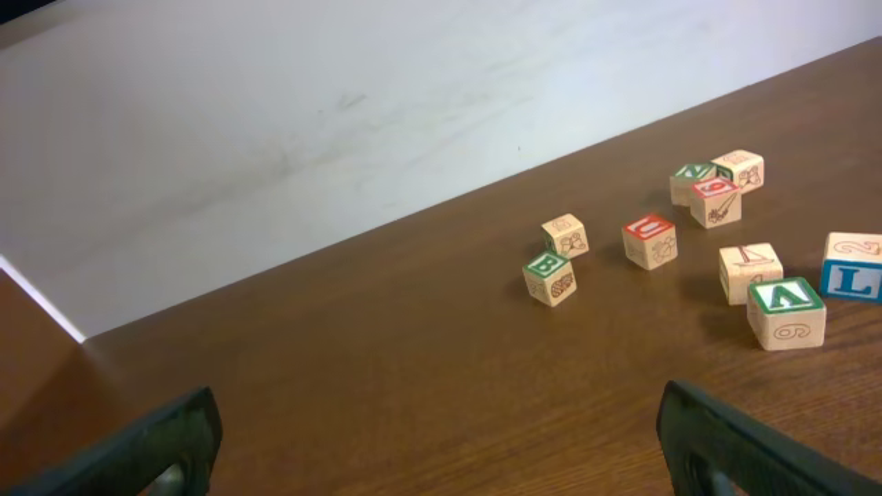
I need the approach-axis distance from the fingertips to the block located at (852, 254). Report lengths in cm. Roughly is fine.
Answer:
Approximately 17 cm
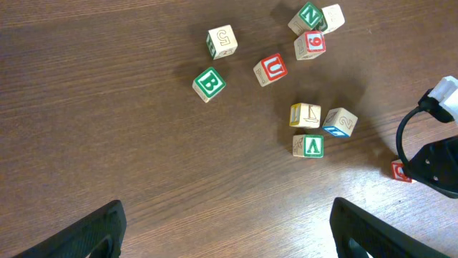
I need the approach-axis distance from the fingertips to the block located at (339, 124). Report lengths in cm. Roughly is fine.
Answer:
Approximately 22 cm
